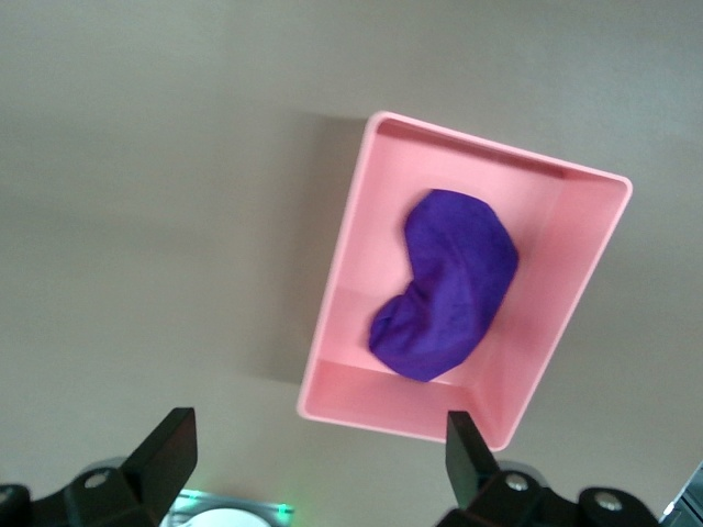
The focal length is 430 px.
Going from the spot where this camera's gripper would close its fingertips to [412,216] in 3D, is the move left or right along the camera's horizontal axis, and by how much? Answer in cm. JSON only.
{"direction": "right", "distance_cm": 7.5}

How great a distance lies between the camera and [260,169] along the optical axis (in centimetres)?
45.3

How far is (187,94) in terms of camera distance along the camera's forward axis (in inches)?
16.70

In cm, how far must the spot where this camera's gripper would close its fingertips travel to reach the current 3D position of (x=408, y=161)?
34.5

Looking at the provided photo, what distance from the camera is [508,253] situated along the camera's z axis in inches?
19.48

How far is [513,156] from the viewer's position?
456 millimetres

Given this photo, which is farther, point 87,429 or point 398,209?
point 87,429

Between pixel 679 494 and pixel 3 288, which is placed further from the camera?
pixel 679 494

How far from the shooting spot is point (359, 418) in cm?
47.0

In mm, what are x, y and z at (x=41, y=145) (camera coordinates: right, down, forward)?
(-327, -125, 439)

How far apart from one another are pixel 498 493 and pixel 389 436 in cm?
53.2

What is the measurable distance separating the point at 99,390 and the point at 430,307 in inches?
17.50

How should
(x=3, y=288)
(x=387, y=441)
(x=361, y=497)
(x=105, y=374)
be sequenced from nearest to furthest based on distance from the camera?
1. (x=3, y=288)
2. (x=105, y=374)
3. (x=387, y=441)
4. (x=361, y=497)

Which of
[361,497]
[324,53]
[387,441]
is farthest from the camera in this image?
[361,497]

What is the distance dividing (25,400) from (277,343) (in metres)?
0.349

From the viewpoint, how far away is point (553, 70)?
426mm

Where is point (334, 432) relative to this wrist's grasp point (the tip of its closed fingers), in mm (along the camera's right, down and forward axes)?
(-17, 174, 429)

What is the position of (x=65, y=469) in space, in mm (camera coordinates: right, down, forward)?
(-415, 294, 606)

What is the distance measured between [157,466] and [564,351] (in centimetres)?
54.6

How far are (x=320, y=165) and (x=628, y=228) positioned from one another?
36.4cm

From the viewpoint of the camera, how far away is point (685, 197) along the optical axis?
0.477 m

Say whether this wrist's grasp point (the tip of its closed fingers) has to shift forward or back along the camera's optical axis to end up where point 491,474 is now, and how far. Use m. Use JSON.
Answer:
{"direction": "back", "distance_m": 0.052}

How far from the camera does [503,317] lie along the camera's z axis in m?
0.529

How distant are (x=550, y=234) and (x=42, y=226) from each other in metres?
0.570

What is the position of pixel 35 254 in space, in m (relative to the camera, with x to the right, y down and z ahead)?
(-0.366, -0.013, 0.483)

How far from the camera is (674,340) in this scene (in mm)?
548

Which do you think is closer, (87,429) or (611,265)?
(611,265)
